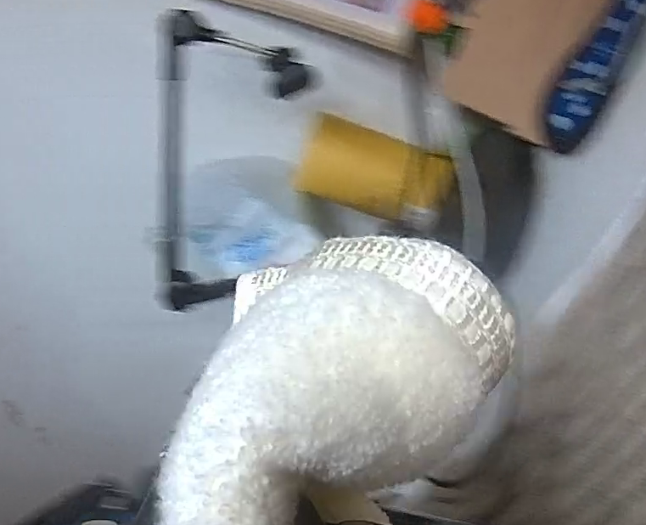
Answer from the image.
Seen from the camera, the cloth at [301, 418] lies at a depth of 102 mm.
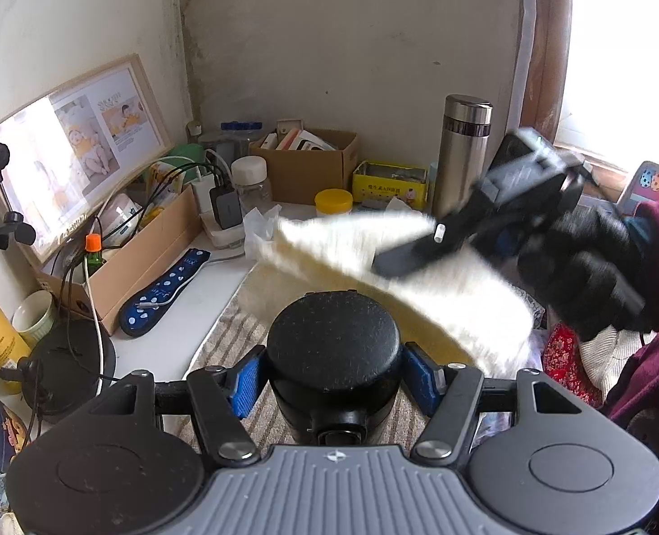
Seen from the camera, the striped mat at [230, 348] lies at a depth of 385 mm.
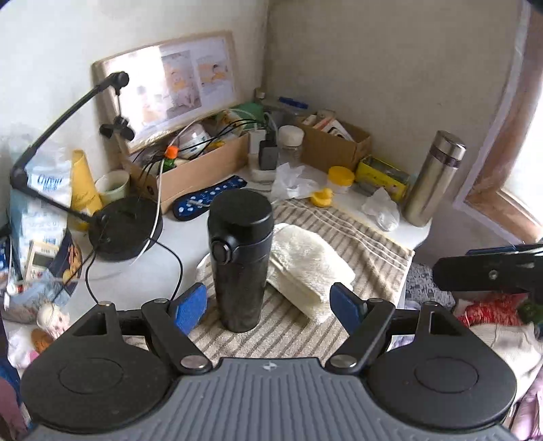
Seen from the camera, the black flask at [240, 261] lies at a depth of 228 mm.
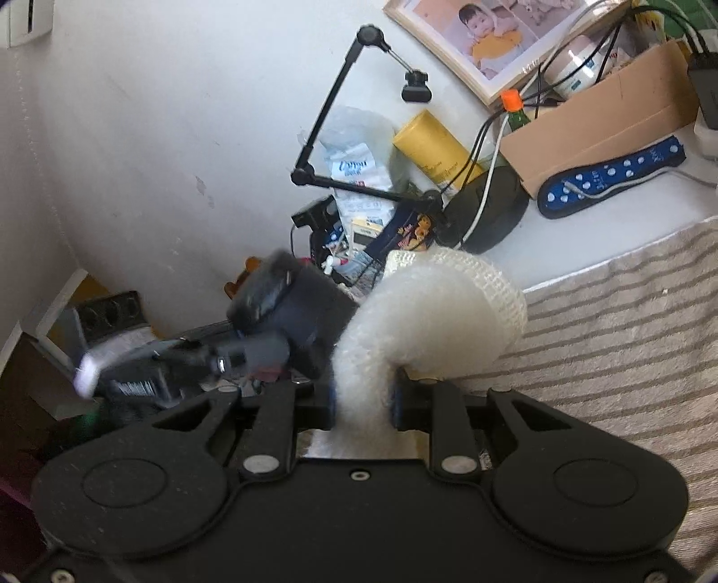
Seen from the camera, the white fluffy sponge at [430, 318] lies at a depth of 109 mm.
